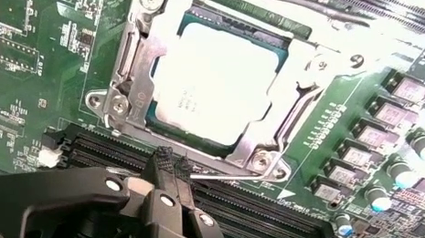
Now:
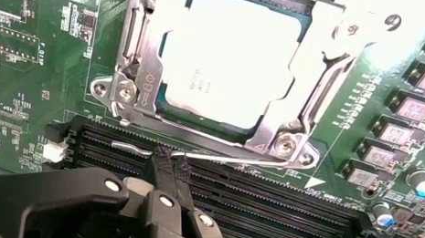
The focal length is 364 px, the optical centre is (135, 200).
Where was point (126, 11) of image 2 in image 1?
[122, 33]
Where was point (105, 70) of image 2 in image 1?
[100, 84]
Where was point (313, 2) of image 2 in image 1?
[290, 39]
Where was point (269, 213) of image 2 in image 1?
[244, 220]
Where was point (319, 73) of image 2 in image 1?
[293, 100]
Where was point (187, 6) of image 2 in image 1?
[179, 35]
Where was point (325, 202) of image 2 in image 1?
[295, 212]
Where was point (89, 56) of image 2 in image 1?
[85, 70]
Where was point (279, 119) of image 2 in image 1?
[257, 137]
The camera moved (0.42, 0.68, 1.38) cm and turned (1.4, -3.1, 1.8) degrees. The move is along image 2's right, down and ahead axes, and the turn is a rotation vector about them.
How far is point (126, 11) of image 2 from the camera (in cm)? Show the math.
Same point in image 1: (122, 33)
Lens distortion: small
Without the rotation = (122, 33) rotated by (-1.4, 3.1, -1.8) degrees = (137, 44)
Parallax in y = 44 - 11 = 33 px
Pixels from centre = 44 - 200 = -156 px
Depth = (focal length × move down - pixels from centre × move ahead) / parallax = (364 × 0.68 - (-156) × 1.38) / 33 = (247.52 - (-215.28)) / 33 = 462.8 / 33 = 14.0 cm
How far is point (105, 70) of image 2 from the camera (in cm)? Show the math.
Same point in image 1: (100, 84)
Lens distortion: small
Without the rotation = (100, 84) rotated by (-1.4, 3.1, -1.8) degrees = (117, 95)
Parallax in y = 95 - 70 = 25 px
Pixels from centre = 95 - 200 = -105 px
Depth = (focal length × move down - pixels from centre × move ahead) / parallax = (364 × 0.68 - (-105) × 1.38) / 25 = (247.52 - (-144.9)) / 25 = 392.42 / 25 = 15.7 cm
